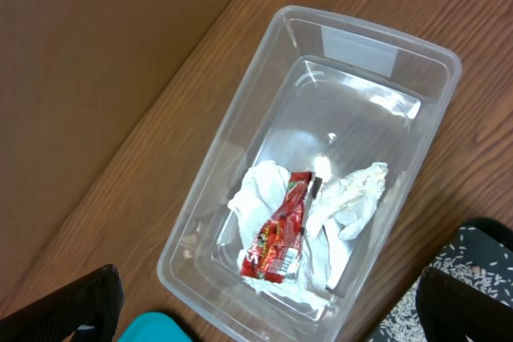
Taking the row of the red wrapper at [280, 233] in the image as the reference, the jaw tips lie below it.
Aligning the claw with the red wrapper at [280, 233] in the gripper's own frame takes 0.013 meters to the right and 0.136 meters down.
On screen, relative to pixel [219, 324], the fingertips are higher.
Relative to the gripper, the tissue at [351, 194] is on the right.
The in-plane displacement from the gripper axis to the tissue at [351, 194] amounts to 0.092 meters to the right and 0.096 meters down.
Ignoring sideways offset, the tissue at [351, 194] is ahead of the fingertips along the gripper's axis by 0.230 meters.
